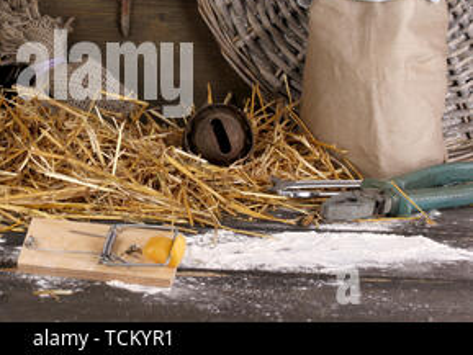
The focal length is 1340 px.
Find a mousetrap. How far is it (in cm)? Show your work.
Position in the image: (102, 252)
Opposite edges: (22, 247), (180, 257)
Apparent span = √((180 − 22)² + (257 − 247)²) = 158 px
True span ≈ 9.8 cm
Distance from the camera = focal length × true span ÷ apparent span = 1340 × 9.8 ÷ 158 = 83.1 cm
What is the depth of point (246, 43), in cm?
108.1
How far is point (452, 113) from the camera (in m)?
1.069
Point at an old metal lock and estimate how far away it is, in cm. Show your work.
Position in the image: (220, 134)
Opposite edges: (185, 131), (252, 138)
Apparent span = √((252 − 185)² + (138 − 131)²) = 67 px
True span ≈ 4.9 cm
Distance from the camera = focal length × true span ÷ apparent span = 1340 × 4.9 ÷ 67 = 98.0 cm
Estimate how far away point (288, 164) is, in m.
0.987
